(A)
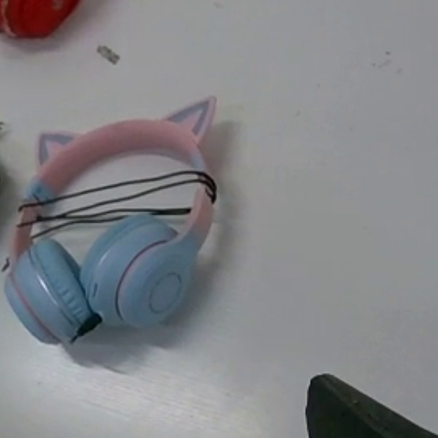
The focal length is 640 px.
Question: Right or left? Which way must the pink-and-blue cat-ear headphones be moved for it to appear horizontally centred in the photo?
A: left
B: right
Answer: B

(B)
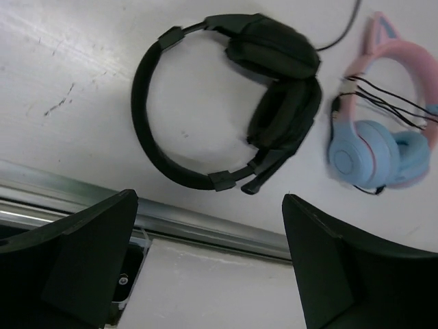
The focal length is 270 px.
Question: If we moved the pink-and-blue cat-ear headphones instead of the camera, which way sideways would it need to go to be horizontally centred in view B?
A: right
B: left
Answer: B

